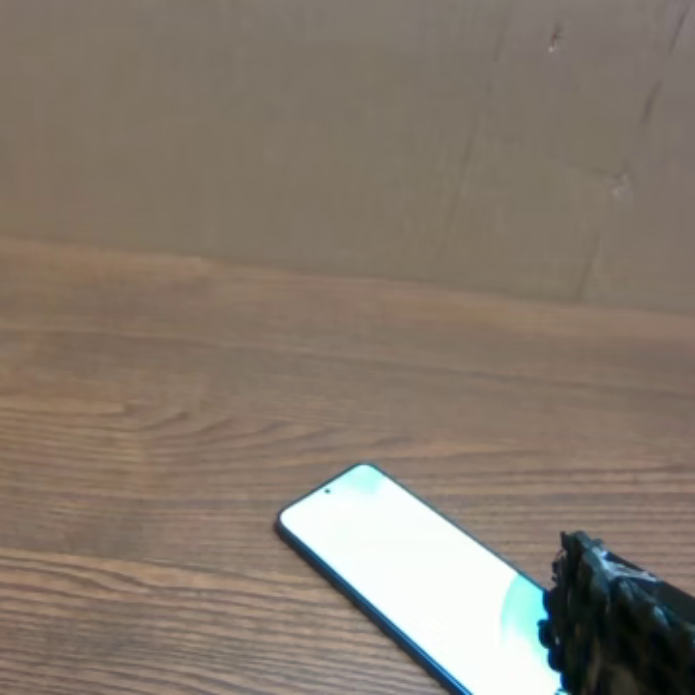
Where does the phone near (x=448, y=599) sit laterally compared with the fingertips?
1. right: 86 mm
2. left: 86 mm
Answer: 1.
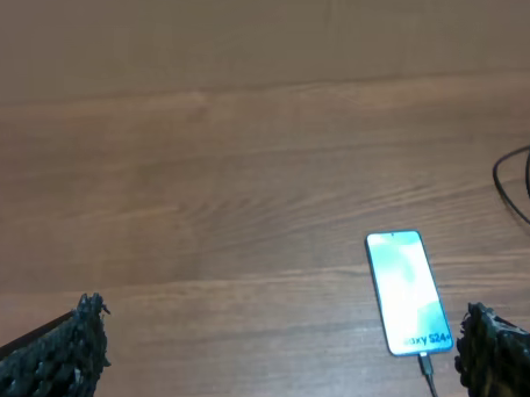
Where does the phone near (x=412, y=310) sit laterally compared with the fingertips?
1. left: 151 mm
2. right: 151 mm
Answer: 2.
